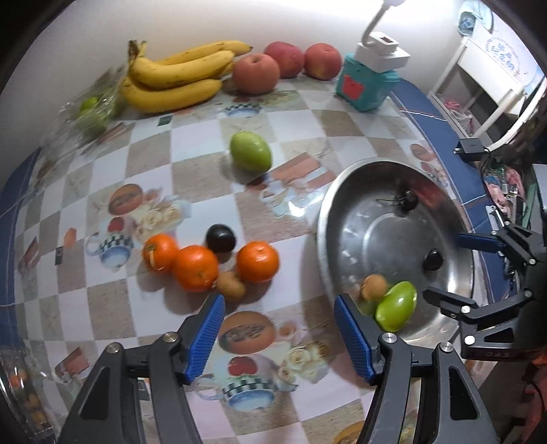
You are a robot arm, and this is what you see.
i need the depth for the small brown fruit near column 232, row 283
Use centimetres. About 16.8 centimetres
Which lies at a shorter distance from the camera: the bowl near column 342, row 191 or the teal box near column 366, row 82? The bowl
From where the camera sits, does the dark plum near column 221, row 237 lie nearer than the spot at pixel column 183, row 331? No
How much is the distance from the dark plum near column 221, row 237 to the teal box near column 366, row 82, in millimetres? About 309 millimetres
